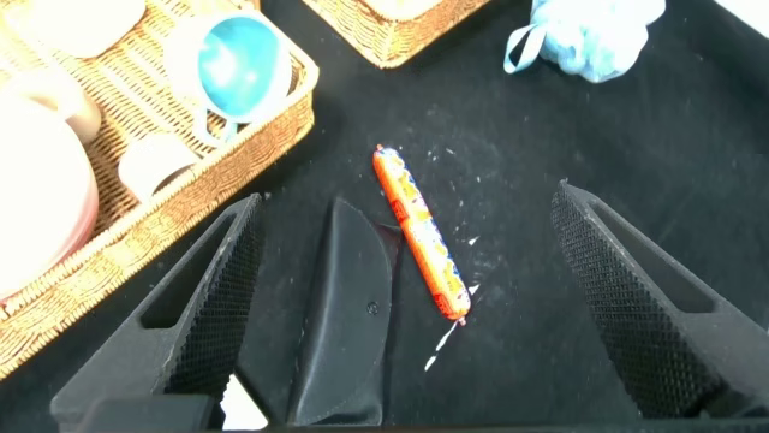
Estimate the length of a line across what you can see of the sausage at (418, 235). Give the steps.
Real size ≈ 2.9 cm
Edges: (406, 241), (437, 227)
Size in the image = √((437 - 406)² + (241 - 227)²) = 34 px
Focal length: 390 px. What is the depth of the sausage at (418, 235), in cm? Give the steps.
Distance from the camera = focal length × real size / size in the image = 390 × 2.9 / 34 = 33.3 cm
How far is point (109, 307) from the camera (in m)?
0.293
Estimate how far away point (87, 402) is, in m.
0.061
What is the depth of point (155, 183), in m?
0.276
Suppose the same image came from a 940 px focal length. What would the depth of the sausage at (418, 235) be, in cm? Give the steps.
Distance from the camera = focal length × real size / size in the image = 940 × 2.9 / 34 = 80.2 cm
